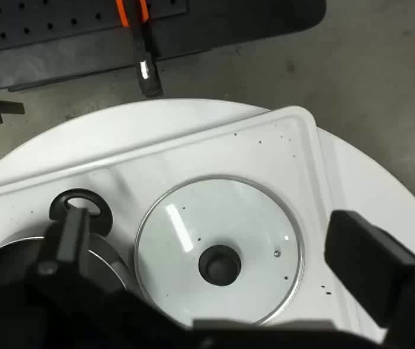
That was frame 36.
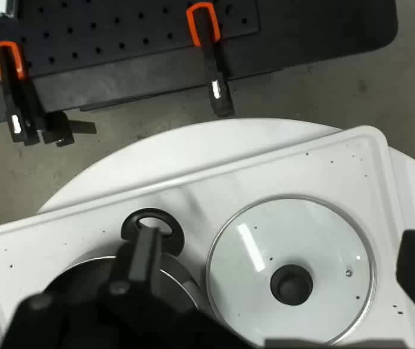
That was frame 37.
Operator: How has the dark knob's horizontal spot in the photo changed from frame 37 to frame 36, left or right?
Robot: Left
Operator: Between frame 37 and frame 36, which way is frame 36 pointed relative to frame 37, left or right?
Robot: Right
